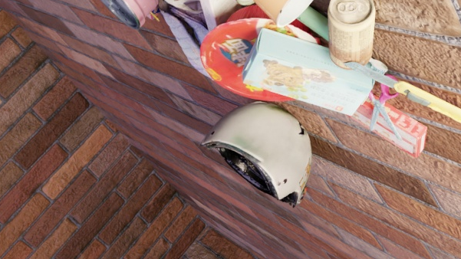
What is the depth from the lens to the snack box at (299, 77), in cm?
99.1
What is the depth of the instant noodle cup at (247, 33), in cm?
105.5
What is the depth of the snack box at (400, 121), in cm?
109.7
